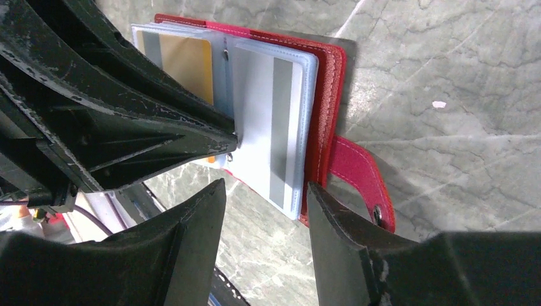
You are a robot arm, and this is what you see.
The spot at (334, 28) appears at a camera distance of 0.118 metres.
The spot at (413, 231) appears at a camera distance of 0.125 metres.
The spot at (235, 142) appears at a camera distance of 0.171 metres.
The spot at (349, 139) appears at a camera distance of 0.132 metres.
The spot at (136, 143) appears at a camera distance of 0.144 metres.
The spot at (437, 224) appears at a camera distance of 0.116 metres.
